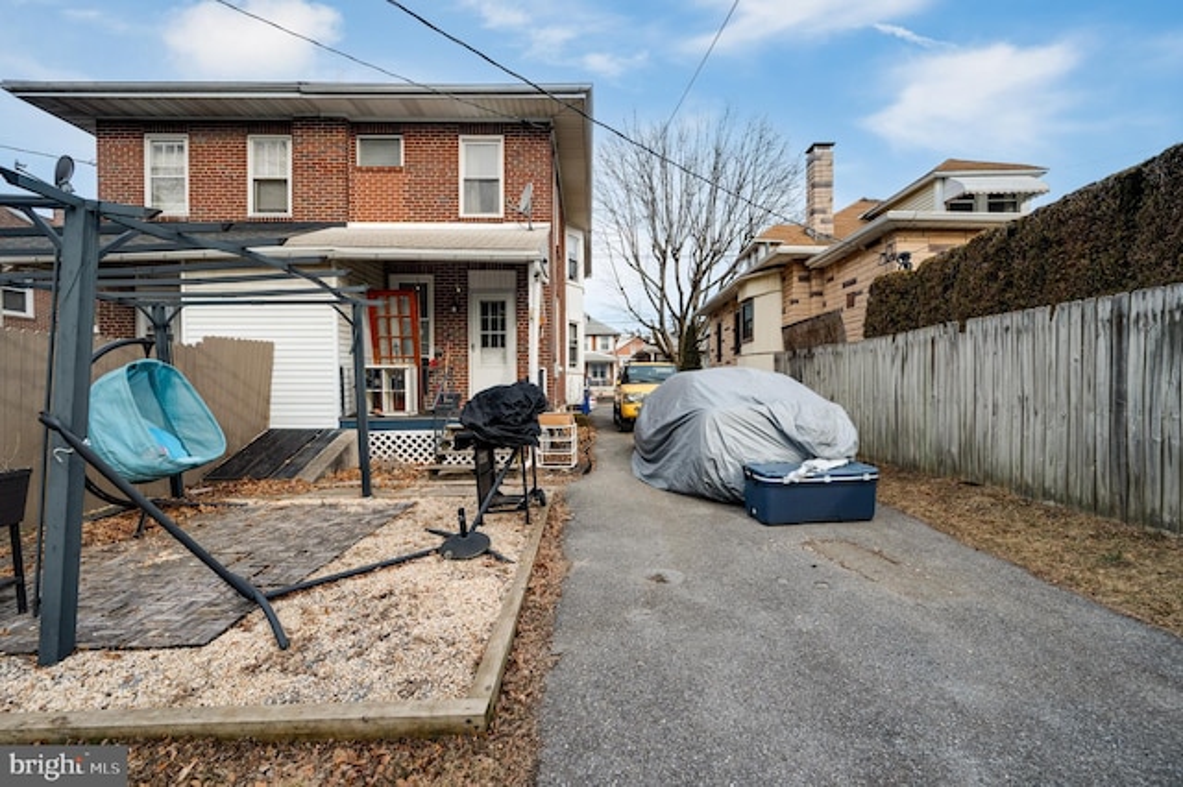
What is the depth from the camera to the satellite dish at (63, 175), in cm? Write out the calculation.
Edges: (67, 154), (62, 190)
Real size parallel to the image plane ≈ 19.7 cm
Size in pixels = √((67 − 62)² + (190 − 154)²) = 36 px
Focal length ≈ 550 px
Distance = focal length × real size ÷ size in pixels = 550 × 19.7 ÷ 36 = 301.0 cm
